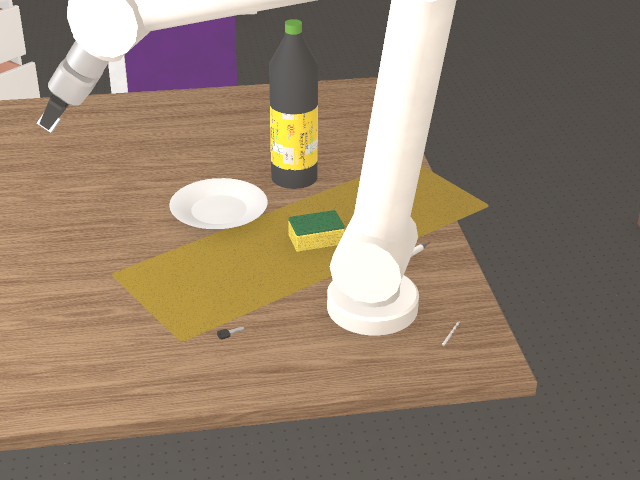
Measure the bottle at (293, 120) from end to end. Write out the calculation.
Real size: about 31.7 cm
Edge pixels: (293, 19), (293, 188)
Apparent size = 188 - 19 = 169 px
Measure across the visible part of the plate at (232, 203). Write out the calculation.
Real size: about 17.3 cm
Edge pixels: (170, 203), (266, 203)
Apparent size = 266 - 170 = 96 px
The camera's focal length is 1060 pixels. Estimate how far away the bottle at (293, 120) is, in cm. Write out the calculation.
Distance from the camera = focal length * real size / apparent size = 1060 * 31.7 / 169 = 198.8 cm
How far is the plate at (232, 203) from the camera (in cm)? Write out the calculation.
Distance from the camera = focal length * real size / apparent size = 1060 * 17.3 / 96 = 191.0 cm
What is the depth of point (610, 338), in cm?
275.2
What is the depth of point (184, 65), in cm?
323.2
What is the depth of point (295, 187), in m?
1.993
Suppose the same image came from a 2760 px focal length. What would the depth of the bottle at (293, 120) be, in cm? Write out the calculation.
Distance from the camera = focal length * real size / apparent size = 2760 * 31.7 / 169 = 517.7 cm
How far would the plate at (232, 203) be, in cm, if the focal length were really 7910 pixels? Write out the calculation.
Distance from the camera = focal length * real size / apparent size = 7910 * 17.3 / 96 = 1425.4 cm
